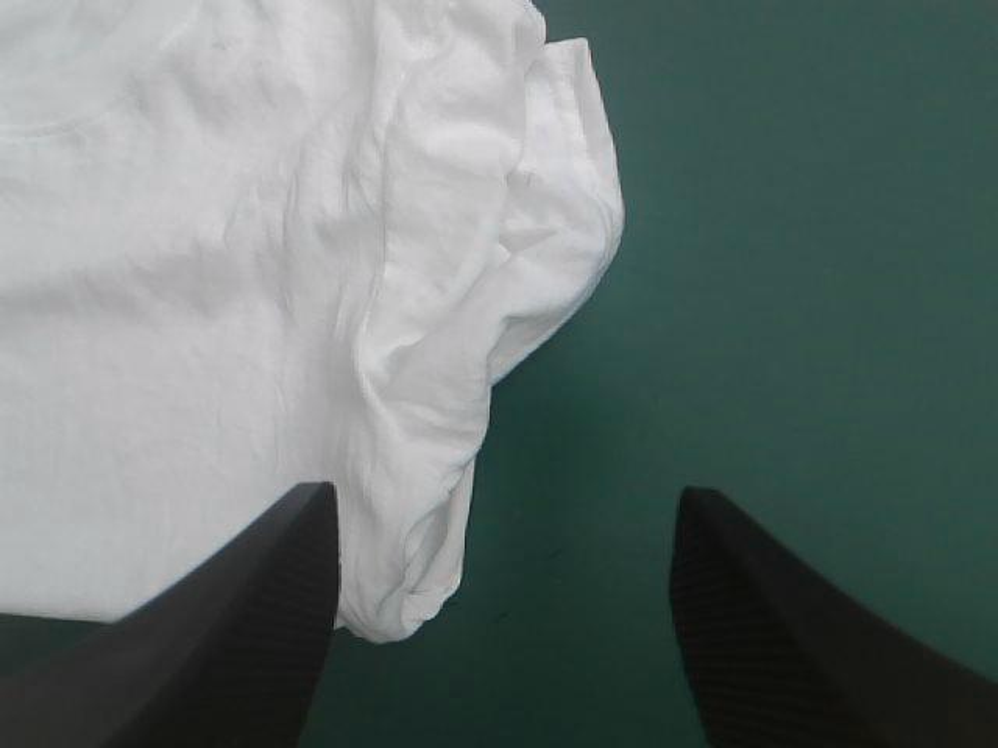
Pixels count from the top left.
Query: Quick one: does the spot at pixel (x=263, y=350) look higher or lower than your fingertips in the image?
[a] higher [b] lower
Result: a
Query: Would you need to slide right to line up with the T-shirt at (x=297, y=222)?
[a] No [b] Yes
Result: a
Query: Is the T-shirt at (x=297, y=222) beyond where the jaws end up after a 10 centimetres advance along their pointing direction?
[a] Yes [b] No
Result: a
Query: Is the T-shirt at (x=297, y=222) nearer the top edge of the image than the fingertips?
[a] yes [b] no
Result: a
